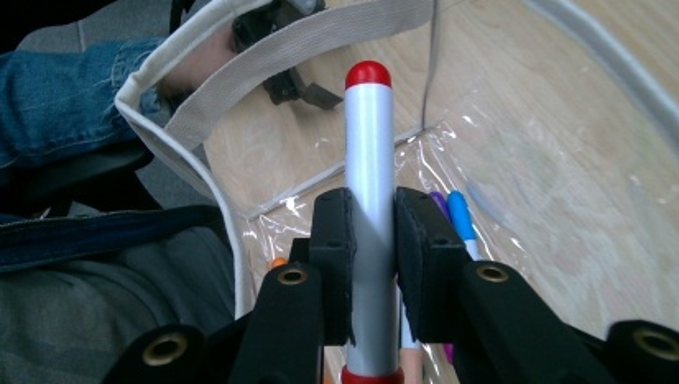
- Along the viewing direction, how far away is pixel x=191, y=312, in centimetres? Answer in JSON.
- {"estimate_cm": 35.1}
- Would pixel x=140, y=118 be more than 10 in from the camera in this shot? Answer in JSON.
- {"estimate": false}
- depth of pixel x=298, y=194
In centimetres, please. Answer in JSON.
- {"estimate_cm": 35.6}
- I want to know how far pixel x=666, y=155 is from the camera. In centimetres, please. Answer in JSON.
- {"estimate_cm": 31.7}
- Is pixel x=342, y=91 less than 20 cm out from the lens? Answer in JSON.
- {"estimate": false}
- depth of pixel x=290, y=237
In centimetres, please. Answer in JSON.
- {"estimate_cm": 34.2}
